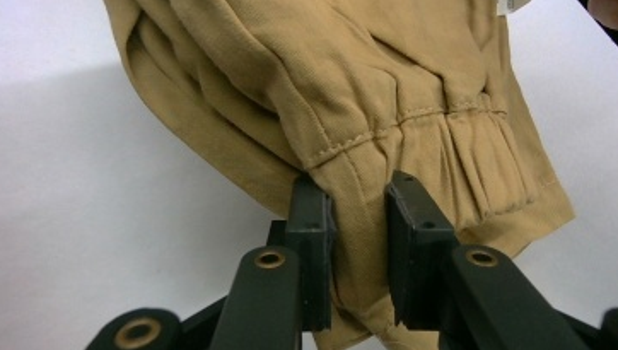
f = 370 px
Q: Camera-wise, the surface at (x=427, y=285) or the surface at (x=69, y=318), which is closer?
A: surface at (x=427, y=285)
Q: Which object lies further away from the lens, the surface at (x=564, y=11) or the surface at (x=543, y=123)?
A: surface at (x=564, y=11)
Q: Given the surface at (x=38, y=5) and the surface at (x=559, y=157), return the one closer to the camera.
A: surface at (x=38, y=5)
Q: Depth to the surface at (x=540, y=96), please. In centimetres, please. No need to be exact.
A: 36
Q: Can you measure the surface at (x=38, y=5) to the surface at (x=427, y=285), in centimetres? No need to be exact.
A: 28
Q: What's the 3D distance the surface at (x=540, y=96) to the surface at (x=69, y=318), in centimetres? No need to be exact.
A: 41
